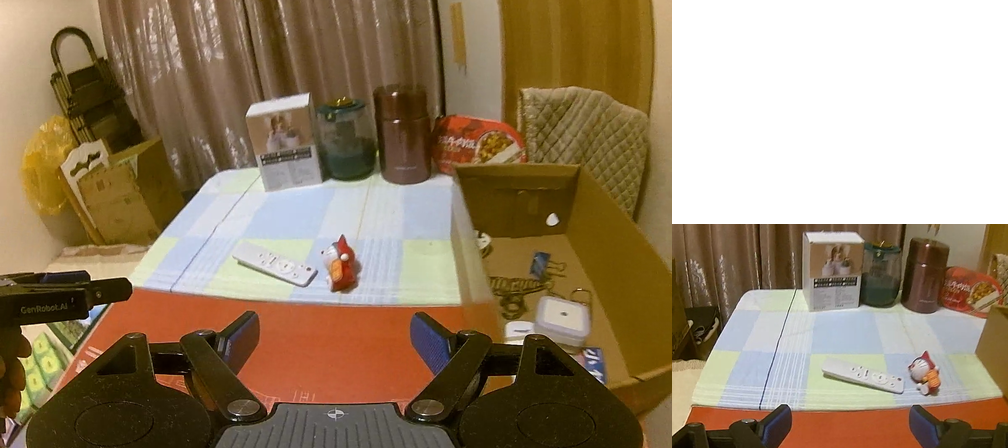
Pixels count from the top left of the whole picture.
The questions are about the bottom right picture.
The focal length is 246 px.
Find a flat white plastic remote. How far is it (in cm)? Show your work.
Location: (863, 375)
Edges: (823, 365), (903, 387)
Size in the image = √((903 − 823)² + (387 − 365)²) = 83 px
Actual size ≈ 14.7 cm
Distance = focal length × actual size ÷ size in the image = 246 × 14.7 ÷ 83 = 43.6 cm
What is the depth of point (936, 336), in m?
0.57
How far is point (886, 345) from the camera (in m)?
0.53
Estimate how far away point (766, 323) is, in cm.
55.7
